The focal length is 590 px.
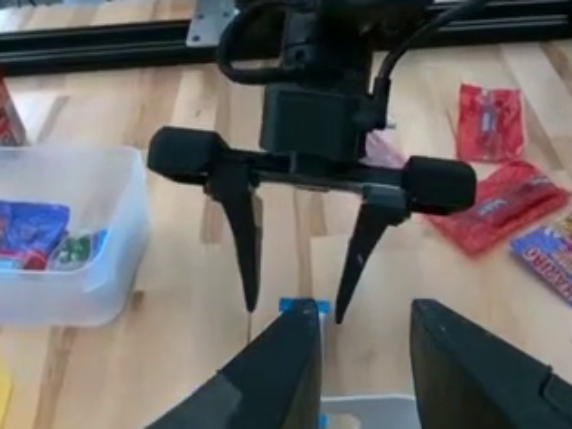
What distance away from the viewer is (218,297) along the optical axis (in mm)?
422

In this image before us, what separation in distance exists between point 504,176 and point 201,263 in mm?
257

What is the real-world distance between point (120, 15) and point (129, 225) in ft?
1.396

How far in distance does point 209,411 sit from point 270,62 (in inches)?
24.66

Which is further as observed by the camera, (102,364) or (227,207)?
(102,364)

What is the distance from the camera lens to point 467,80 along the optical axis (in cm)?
60.0

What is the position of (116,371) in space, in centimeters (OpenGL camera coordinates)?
(-11.0, -10.3, -38.5)

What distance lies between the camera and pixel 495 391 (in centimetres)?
6.8

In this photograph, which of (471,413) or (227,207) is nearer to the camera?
(471,413)

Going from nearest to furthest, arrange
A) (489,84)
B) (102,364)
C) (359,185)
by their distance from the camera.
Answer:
(359,185), (102,364), (489,84)

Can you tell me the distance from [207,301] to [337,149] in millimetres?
184

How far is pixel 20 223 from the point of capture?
0.451 metres

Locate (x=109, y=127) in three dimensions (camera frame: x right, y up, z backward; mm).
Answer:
(-174, 86, -589)

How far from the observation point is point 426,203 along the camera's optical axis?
0.321 meters

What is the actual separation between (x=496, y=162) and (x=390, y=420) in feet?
0.981

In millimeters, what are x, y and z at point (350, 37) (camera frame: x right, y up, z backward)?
(36, 98, -323)

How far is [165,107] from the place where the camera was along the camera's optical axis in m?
0.606

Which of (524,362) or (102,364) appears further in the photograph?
(102,364)

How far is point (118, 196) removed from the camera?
1.545 feet

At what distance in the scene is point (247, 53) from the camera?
66.7cm

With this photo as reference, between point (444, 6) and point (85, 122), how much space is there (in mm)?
427

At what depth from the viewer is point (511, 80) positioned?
0.593 metres

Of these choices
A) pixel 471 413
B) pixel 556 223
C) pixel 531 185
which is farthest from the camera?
pixel 531 185
